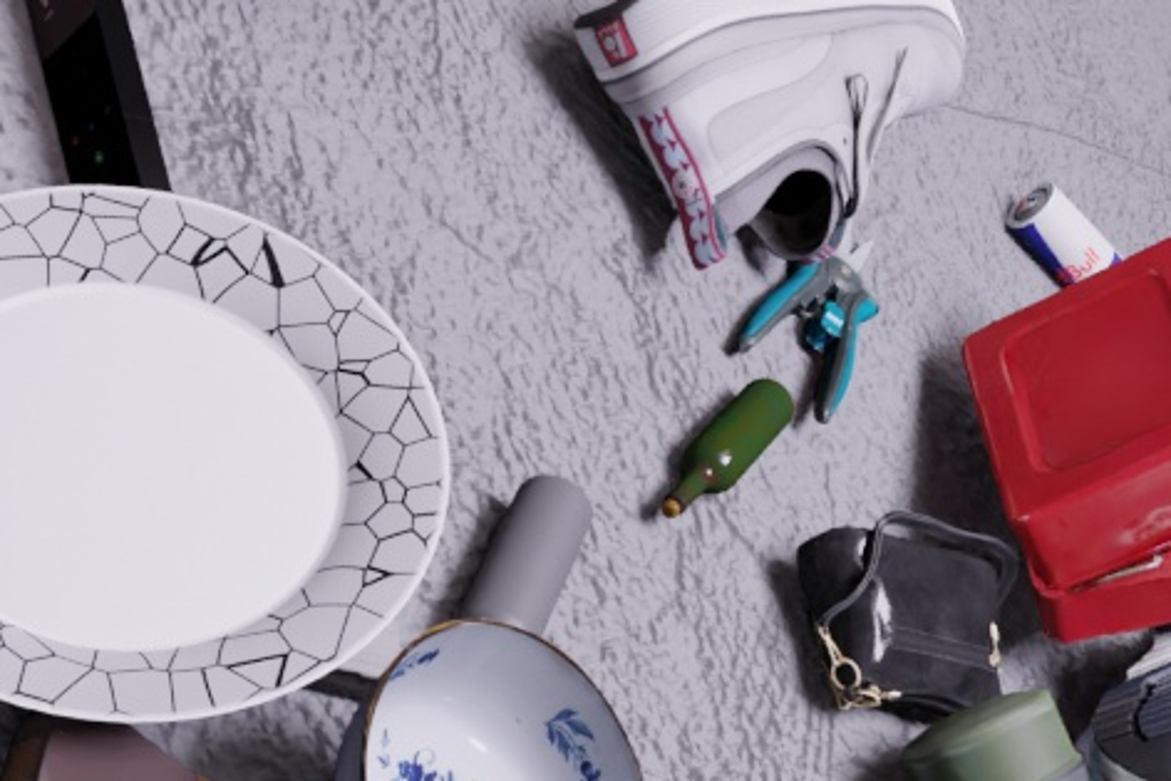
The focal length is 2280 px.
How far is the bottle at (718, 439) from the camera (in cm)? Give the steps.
Endpoints: (781, 383), (664, 516)
Real size ≈ 7.2 cm
Size in pixels = √((781 - 664)² + (516 - 383)²) = 177 px
Depth = focal length × real size / size in pixels = 2280 × 7.2 / 177 = 92.7 cm
